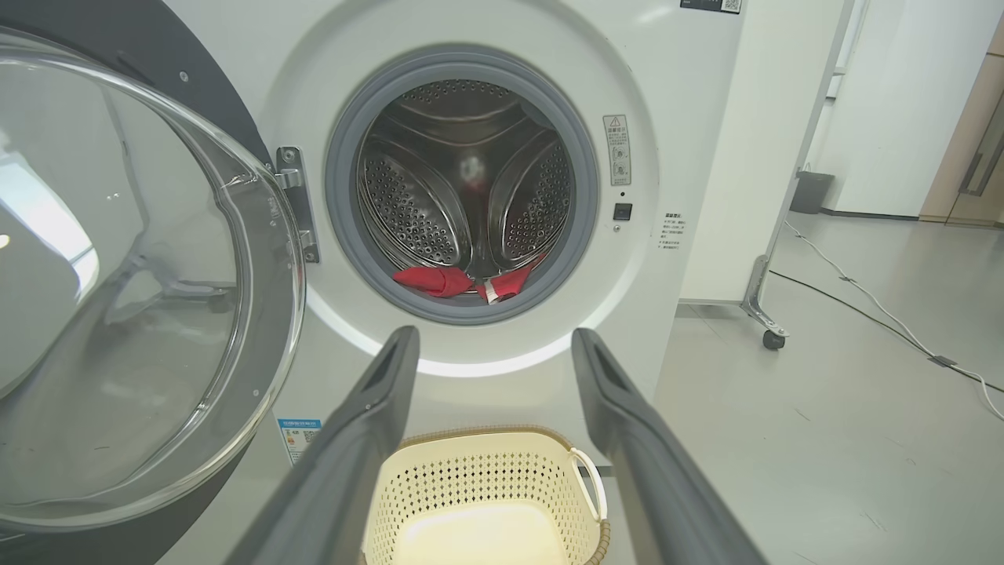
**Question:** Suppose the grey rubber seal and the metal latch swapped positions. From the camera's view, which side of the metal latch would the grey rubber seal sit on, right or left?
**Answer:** Left.

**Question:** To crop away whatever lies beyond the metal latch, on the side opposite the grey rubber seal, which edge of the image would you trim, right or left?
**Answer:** Left.

